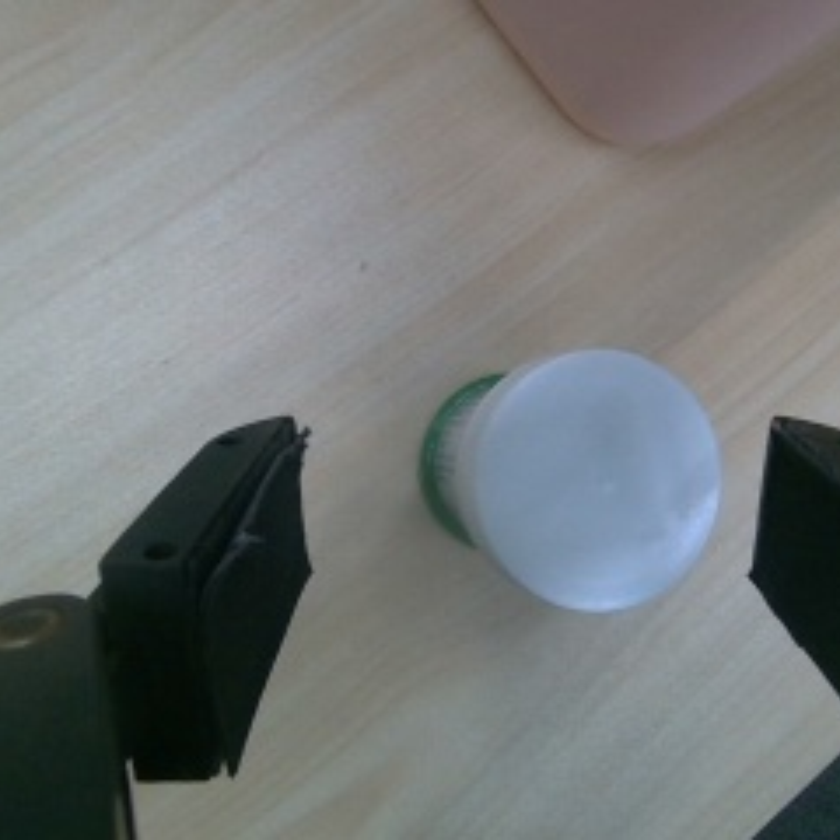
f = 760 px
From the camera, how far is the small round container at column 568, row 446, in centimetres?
11.4 centimetres
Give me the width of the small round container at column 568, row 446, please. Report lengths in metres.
0.039 metres
